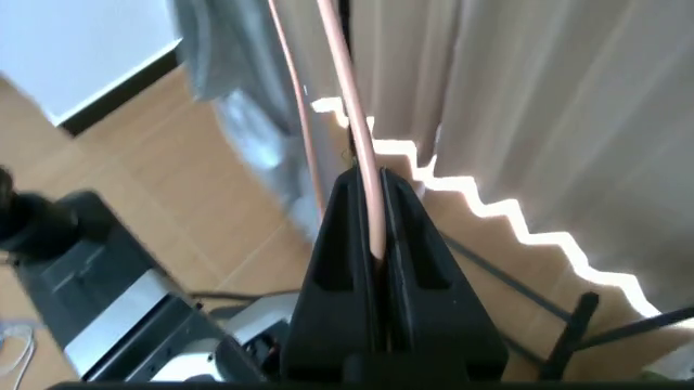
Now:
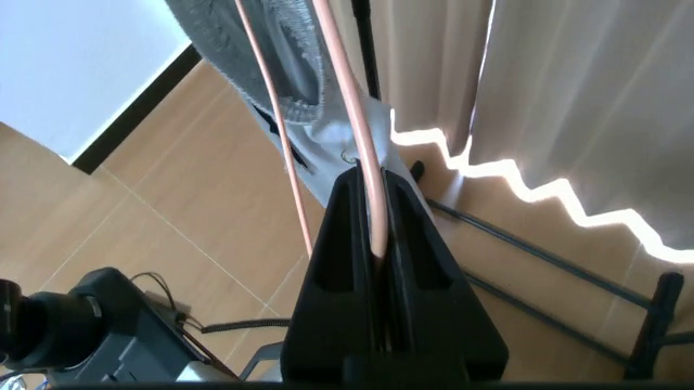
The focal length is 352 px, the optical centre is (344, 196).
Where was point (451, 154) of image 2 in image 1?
[418, 165]
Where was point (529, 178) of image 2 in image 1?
[484, 195]
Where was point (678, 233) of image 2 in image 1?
[600, 258]
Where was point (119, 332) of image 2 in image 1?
[90, 239]
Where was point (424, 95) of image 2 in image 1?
[399, 106]
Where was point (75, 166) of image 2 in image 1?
[62, 127]
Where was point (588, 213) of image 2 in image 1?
[529, 232]
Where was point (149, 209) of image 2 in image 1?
[128, 178]
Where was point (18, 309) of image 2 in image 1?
[13, 196]
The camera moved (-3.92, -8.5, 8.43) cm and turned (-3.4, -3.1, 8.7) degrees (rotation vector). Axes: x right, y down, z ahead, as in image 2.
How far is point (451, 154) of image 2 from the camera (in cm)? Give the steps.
In image 1: (418, 165)
Lens distortion: small
With the camera's turn undone = (418, 165) rotated by (3.4, 3.1, -8.7) degrees = (431, 131)
Parallax in y = 131 - 154 = -23 px
Pixels from centre = 131 - 196 = -65 px
Depth = (focal length * move down - pixels from centre * move ahead) / parallax = (352 * (-8.5) - (-65) * 8.43) / (-23) = (-2992 - (-547.95)) / (-23) = -2444.05 / (-23) = 106.3 cm
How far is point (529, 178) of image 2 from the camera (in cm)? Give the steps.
In image 1: (484, 195)
Lens distortion: small
With the camera's turn undone = (484, 195) rotated by (3.4, 3.1, -8.7) degrees = (504, 151)
Parallax in y = 151 - 178 = -27 px
Pixels from centre = 151 - 196 = -45 px
Depth = (focal length * move down - pixels from centre * move ahead) / parallax = (352 * (-8.5) - (-45) * 8.43) / (-27) = (-2992 - (-379.35)) / (-27) = -2612.65 / (-27) = 96.8 cm
